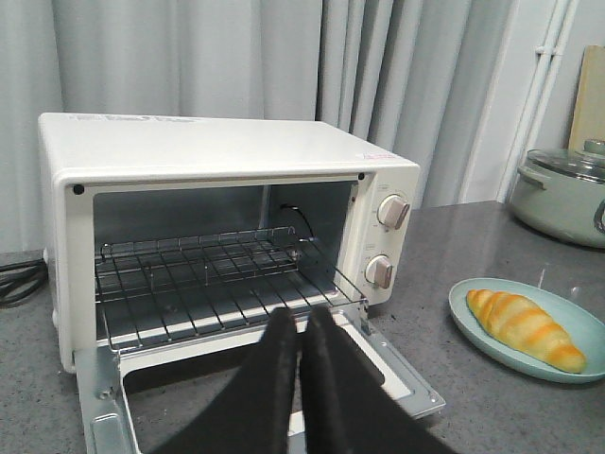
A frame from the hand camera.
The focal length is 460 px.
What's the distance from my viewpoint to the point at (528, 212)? 36.5 inches.
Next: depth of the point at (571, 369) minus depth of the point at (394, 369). Roughly 2.7 inches farther from the camera.
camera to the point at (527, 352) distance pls Looks like 21.1 inches.
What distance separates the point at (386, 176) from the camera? 19.2 inches or so.
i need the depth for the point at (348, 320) Its depth is about 20.0 inches.
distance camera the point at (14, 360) 17.1 inches.
